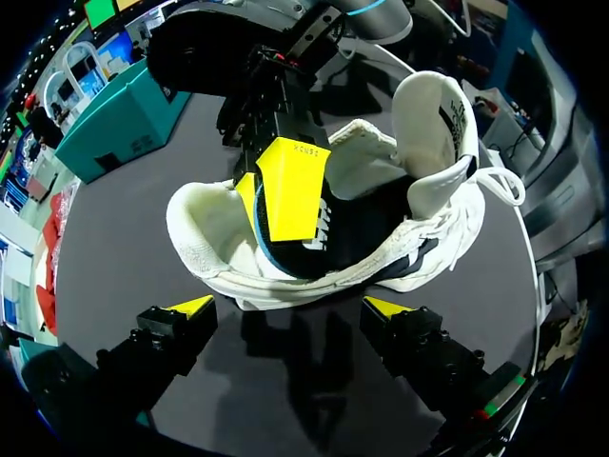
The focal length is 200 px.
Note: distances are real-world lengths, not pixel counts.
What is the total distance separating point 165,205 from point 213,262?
0.190m

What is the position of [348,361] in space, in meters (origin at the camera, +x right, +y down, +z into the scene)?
(0.048, 0.123, 0.150)

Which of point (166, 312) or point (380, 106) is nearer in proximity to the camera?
point (166, 312)

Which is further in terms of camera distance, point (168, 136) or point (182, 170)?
point (168, 136)

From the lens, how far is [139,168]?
270mm

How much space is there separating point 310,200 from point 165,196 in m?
0.247

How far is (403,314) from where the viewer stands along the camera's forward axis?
75 mm

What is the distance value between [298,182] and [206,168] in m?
0.220

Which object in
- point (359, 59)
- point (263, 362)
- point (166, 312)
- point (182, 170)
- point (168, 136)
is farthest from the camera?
point (359, 59)

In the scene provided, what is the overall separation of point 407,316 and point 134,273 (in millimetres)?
287

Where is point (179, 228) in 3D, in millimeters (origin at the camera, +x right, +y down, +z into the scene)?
(-62, 1, 94)

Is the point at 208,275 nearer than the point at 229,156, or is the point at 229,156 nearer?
the point at 208,275

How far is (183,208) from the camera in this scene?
98mm

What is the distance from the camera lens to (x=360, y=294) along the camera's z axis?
0.175 meters

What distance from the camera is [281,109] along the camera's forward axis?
3.05 inches

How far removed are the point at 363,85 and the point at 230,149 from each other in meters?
0.304

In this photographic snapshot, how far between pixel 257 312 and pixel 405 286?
0.142 meters

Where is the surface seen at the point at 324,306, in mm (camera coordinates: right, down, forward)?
(26, 73, 173)

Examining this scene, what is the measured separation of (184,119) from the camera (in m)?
0.313

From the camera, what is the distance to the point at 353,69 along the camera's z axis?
0.363 m

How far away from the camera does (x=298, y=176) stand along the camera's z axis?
0.251 ft

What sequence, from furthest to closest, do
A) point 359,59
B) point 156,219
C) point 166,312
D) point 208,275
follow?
point 359,59 → point 156,219 → point 208,275 → point 166,312

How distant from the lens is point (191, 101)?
34.3cm
